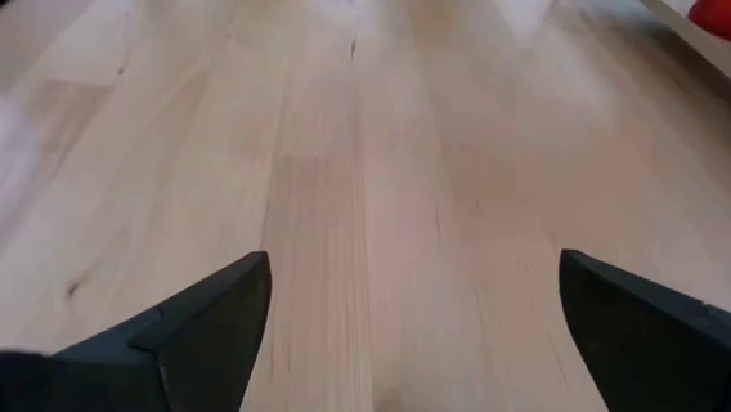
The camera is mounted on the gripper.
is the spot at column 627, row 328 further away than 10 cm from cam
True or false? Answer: false
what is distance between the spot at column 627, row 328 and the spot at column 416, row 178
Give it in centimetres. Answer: ~15.0 cm
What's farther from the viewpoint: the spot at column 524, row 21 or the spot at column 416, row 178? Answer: the spot at column 524, row 21
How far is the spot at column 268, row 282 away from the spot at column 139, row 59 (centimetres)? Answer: ~21.8 cm
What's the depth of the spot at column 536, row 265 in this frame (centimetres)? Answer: ~19.6 cm
